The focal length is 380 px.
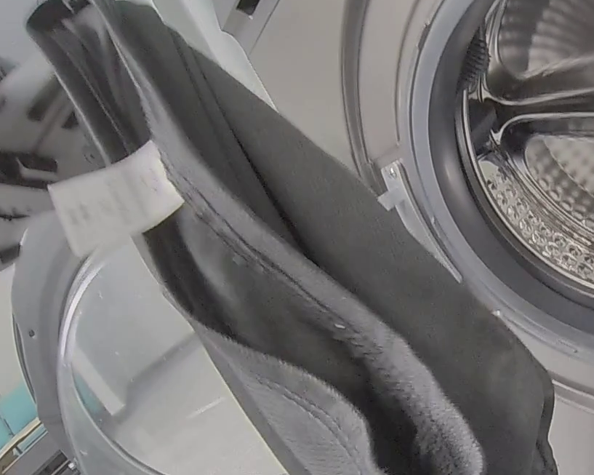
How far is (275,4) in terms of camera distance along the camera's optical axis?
1.144ft

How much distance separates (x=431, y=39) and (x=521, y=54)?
0.327 m

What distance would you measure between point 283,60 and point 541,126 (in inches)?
14.69

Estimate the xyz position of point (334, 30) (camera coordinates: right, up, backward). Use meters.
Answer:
(0.024, 0.178, -0.310)

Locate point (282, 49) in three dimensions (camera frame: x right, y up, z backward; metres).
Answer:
(-0.021, 0.189, -0.375)

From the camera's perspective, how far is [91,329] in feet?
1.195

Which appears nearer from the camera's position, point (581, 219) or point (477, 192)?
point (477, 192)

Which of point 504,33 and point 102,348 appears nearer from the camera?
point 102,348

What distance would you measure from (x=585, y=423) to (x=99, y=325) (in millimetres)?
494

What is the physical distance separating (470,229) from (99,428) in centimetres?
43.6

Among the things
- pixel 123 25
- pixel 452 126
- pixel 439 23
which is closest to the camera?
pixel 123 25

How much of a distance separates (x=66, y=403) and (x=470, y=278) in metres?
0.446

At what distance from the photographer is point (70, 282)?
36.3cm

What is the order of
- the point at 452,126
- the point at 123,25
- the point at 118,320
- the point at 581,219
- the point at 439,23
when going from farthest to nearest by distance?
the point at 581,219 → the point at 118,320 → the point at 452,126 → the point at 439,23 → the point at 123,25

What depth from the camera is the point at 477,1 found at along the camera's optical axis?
20.6 cm

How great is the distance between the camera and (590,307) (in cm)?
27.6

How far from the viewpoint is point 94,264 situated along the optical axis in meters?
0.355

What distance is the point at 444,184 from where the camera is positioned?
31.0 centimetres

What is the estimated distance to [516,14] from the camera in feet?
1.433

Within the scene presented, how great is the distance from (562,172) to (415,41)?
0.374 metres

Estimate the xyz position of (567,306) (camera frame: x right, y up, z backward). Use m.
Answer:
(0.245, -0.059, -0.283)

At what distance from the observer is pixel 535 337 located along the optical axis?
0.949 feet
